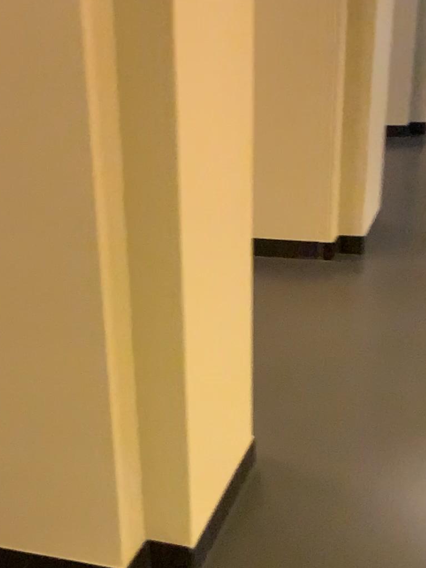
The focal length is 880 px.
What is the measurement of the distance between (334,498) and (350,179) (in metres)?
2.26

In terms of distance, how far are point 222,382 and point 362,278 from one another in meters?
2.12

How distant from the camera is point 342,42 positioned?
4.17 m

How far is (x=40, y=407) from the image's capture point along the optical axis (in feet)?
6.27

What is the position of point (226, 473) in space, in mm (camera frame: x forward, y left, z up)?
(2242, -35, -490)

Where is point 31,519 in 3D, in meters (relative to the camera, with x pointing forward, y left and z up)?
(2.03, 0.43, -0.56)

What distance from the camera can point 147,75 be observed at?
66.9 inches

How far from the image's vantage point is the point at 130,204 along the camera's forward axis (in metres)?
1.77

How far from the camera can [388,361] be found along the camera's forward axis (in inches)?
129

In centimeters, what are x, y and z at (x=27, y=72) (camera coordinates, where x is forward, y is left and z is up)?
(166, 35, 40)

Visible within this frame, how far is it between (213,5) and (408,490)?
54.9 inches

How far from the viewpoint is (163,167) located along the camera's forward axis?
5.74 ft

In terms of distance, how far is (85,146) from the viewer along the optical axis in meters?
1.66

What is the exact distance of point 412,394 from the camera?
3007mm

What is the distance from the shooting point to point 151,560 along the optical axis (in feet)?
6.83
